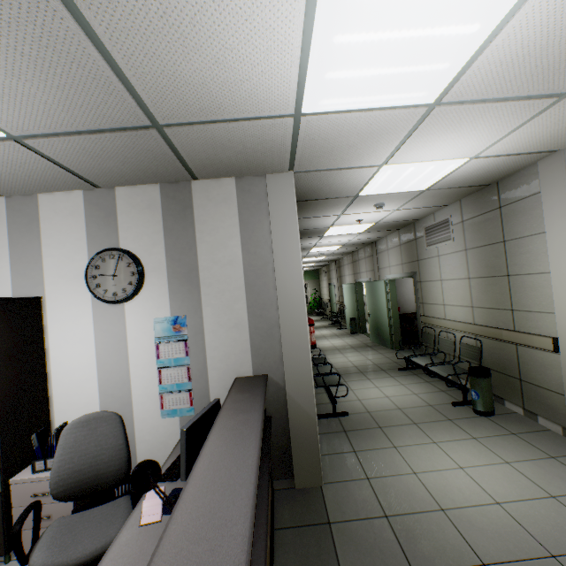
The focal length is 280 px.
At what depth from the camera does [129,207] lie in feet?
9.80

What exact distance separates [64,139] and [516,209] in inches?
196

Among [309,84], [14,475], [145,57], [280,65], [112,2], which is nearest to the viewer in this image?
[112,2]

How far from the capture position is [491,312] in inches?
172

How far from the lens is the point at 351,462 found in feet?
10.7

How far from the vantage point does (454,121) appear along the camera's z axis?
7.58 feet

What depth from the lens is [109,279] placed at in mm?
2904

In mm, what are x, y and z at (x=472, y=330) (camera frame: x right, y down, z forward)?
(3192, 796, 4762)

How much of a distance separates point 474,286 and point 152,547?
5188mm

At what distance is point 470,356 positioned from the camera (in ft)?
15.5

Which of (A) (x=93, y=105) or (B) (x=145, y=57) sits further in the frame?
(A) (x=93, y=105)

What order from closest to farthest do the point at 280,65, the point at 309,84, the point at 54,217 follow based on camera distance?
the point at 280,65 → the point at 309,84 → the point at 54,217

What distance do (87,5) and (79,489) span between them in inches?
114

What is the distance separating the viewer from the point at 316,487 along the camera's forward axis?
2.91 metres

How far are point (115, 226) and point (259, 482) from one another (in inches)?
108

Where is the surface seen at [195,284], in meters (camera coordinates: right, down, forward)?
(-0.93, 0.01, 2.98)

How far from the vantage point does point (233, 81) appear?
1652 millimetres

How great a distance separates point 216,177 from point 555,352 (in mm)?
4398

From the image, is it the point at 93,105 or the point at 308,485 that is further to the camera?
the point at 308,485

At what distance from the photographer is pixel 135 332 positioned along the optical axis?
9.70ft

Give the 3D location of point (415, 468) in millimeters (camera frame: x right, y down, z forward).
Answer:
(1430, 2004, 3061)

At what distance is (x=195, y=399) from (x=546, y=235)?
14.5ft

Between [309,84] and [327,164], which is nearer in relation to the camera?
[309,84]
